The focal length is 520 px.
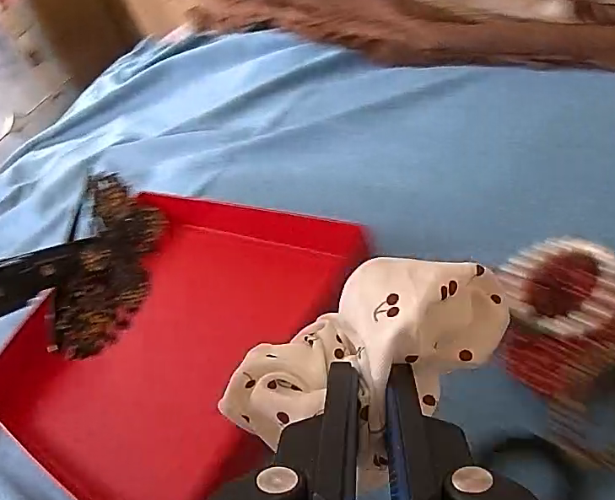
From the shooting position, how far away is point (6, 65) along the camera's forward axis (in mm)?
989

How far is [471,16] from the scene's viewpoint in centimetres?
46.9

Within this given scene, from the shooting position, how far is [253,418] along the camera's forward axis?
0.128 meters

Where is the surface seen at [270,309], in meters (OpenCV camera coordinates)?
(-0.025, 0.039, 0.344)

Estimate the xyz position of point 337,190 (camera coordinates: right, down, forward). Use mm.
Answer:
(24, -48, 418)

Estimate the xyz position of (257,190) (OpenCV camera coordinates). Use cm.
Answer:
(-4.4, -5.3, 45.5)

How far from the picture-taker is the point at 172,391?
0.320 m

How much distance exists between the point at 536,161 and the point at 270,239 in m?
0.210

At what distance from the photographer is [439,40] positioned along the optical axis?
50.5 centimetres

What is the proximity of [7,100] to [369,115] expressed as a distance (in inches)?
37.34

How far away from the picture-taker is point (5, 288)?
16.5 cm

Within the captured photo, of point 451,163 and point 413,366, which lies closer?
point 413,366

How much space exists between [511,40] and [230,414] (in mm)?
465

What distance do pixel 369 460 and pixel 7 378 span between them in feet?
1.177

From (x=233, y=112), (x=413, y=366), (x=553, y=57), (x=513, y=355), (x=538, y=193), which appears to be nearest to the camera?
(x=413, y=366)

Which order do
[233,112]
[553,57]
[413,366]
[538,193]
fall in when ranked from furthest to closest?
1. [233,112]
2. [553,57]
3. [538,193]
4. [413,366]

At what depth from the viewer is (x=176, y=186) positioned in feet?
1.656

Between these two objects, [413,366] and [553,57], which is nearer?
[413,366]

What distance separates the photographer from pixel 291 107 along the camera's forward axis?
541mm

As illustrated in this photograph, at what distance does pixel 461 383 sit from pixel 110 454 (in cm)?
22.1

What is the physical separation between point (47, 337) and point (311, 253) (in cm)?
23.1

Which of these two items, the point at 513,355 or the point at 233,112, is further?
the point at 233,112

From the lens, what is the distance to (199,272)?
1.296 feet
